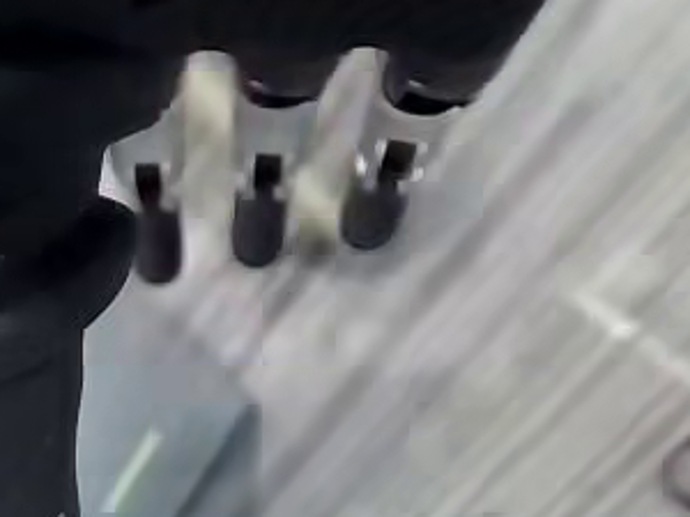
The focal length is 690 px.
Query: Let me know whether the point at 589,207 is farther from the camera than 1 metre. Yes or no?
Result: no
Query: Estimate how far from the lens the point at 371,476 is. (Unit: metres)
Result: The depth is 0.692 metres.
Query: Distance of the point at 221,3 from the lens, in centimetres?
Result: I'd estimate 8.2 centimetres.
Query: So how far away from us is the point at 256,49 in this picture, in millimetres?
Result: Close to 96 millimetres.
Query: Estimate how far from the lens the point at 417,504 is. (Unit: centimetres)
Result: Maybe 66.9 centimetres.
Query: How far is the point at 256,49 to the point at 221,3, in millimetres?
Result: It comes to 15 millimetres.
